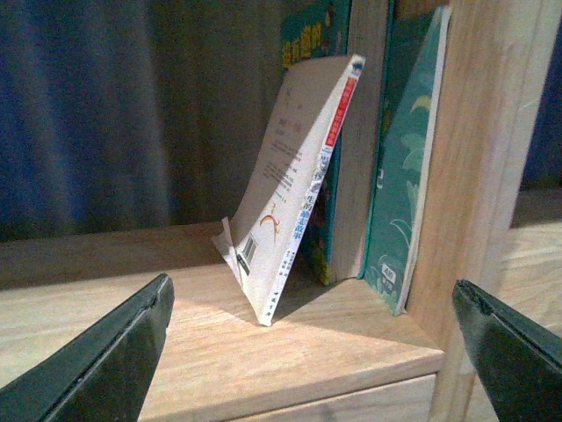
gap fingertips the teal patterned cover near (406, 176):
18.5 centimetres
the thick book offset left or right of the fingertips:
right 5.7 centimetres
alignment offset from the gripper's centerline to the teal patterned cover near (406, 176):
right 8.4 centimetres / down 3.4 centimetres
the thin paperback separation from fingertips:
15.7 centimetres
